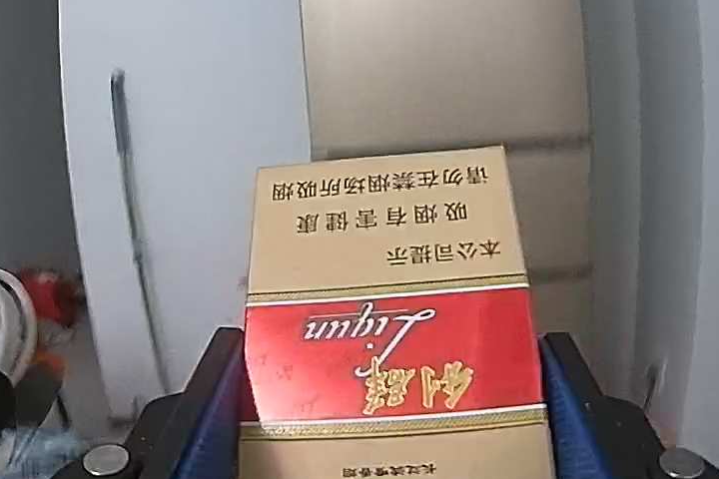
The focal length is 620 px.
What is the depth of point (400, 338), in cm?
10.8
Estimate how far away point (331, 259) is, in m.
0.12
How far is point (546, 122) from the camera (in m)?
1.09
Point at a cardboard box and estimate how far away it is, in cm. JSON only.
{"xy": [396, 430], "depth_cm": 9.8}
